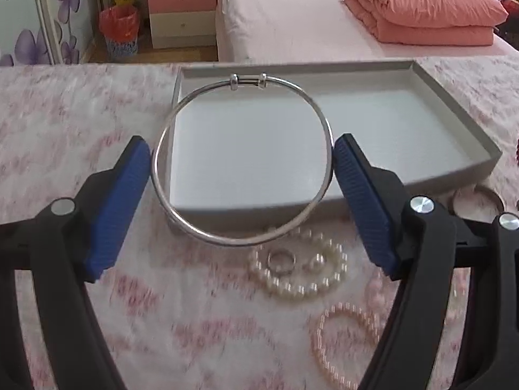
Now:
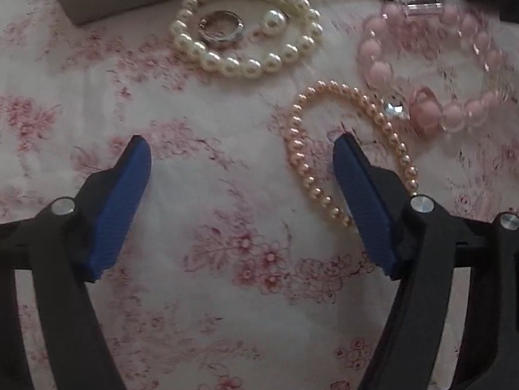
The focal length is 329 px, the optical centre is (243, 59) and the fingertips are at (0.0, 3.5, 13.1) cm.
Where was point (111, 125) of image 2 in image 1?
[202, 313]
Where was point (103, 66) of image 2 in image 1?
[197, 272]
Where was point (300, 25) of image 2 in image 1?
[333, 264]
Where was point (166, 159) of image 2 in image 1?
[237, 340]
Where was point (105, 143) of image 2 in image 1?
[198, 324]
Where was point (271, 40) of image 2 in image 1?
[313, 274]
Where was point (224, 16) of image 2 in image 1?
[284, 253]
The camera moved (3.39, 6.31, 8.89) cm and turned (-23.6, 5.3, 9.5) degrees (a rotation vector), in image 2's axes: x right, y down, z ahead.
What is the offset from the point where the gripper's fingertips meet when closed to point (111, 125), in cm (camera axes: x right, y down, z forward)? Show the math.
In image 1: (202, 313)
Lens distortion: too large to triangulate
Depth: about 13.3 cm
Right of the camera: about -5.8 cm
Down from the camera: about 2.9 cm
From the fingertips = (right, down, depth) - fingertips = (-5.8, 2.9, 13.3) - (0.0, 3.5, 13.1) = (-5.8, -0.6, 0.2) cm
Between the fingers? no
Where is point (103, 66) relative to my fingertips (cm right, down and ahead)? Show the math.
In image 1: (197, 272)
Lens distortion: too large to triangulate
Depth: about 15.4 cm
Right of the camera: about -7.0 cm
Down from the camera: about 0.4 cm
From the fingertips = (right, down, depth) - fingertips = (-7.0, 0.4, 15.4) - (0.0, 3.5, 13.1) = (-7.0, -3.1, 2.3) cm
Between the fingers? no
